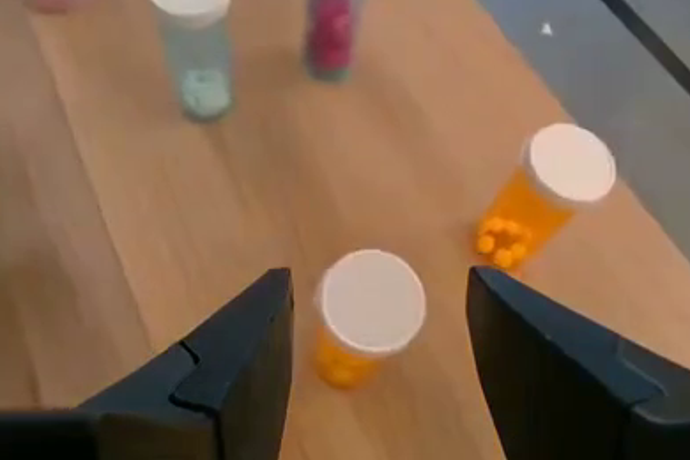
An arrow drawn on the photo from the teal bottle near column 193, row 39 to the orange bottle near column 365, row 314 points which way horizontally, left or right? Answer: right
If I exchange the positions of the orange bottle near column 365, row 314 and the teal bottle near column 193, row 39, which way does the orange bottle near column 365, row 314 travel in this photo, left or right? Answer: left
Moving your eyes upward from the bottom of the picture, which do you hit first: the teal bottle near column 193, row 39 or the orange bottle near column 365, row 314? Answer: the orange bottle
